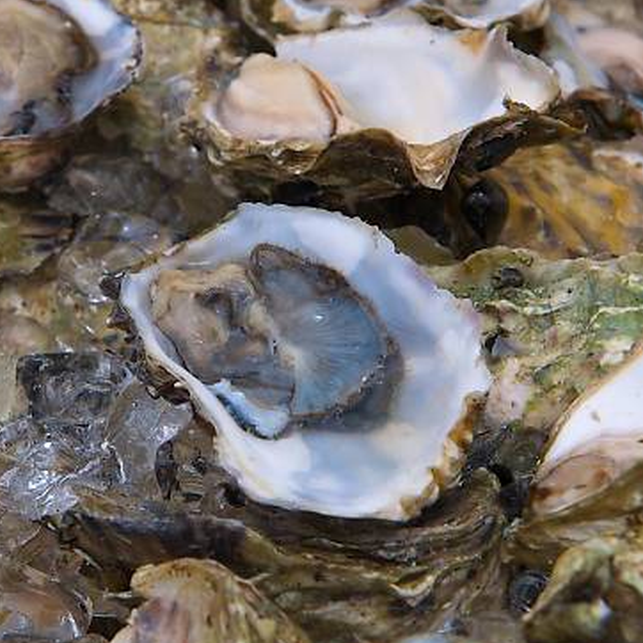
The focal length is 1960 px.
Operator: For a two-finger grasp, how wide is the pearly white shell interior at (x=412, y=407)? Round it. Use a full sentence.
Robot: To grasp the pearly white shell interior at (x=412, y=407), the gripper must open about 6 cm.
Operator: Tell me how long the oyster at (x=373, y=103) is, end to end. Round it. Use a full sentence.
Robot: The physical length of the oyster at (x=373, y=103) comes to roughly 8 cm.
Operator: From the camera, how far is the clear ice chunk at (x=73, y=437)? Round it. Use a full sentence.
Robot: The camera is separated from the clear ice chunk at (x=73, y=437) by 42 cm.
